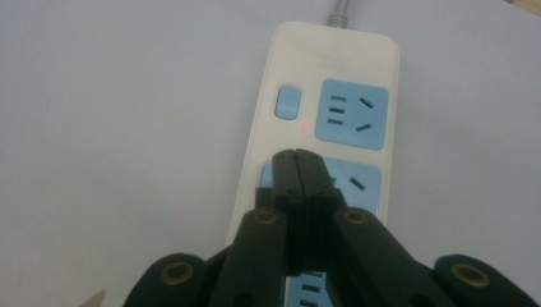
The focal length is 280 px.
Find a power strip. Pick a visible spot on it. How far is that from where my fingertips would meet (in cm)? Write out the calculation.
Where the fingertips would meet: at (291, 169), depth ≈ 11.2 cm
Power strip: at (332, 70), depth ≈ 15.0 cm
Ahead = object depth − fingertip depth = 15.0 − 11.2 = 3.8 cm
Right of the fingertips ≈ 2.5 cm
Down from the fingertips ≈ -5.1 cm
Total distance = √(ahead² + right² + down²) = √(3.8² + 2.5² + (-5.1)²) = 6.8 cm
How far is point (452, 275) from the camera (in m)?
0.05
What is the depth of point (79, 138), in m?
0.17
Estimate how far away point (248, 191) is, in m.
0.14
